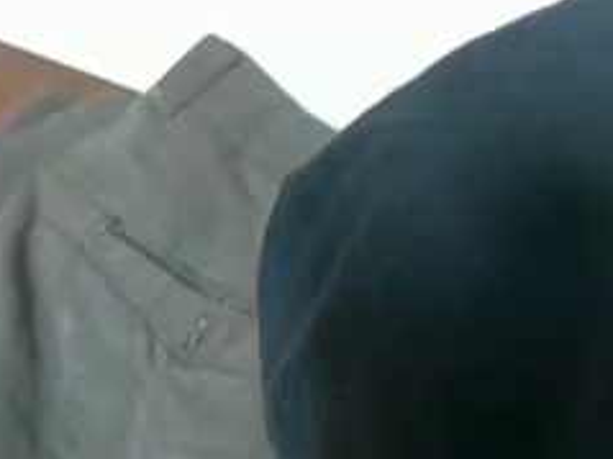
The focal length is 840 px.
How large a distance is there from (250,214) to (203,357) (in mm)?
70

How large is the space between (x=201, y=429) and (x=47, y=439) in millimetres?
52

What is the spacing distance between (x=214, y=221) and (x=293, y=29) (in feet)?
0.308

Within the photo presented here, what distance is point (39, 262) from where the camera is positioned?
1.107 feet

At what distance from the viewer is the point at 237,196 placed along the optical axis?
1.193ft

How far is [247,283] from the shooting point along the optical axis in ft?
1.115

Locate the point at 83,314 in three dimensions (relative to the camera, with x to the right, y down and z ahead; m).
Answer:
(-0.083, 0.032, 0.328)

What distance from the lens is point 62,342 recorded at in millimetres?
321

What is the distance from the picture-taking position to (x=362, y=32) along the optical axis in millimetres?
357

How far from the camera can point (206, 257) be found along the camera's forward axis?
0.348m

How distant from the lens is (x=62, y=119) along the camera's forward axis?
0.411 m

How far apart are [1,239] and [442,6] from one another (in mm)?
196

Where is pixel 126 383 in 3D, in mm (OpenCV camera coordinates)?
(-64, 56, 314)

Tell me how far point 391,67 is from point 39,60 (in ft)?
0.749

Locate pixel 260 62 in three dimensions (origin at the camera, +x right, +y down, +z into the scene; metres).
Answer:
(-0.020, -0.078, 0.401)

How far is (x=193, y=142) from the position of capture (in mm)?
371

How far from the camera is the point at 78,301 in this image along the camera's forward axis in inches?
13.00
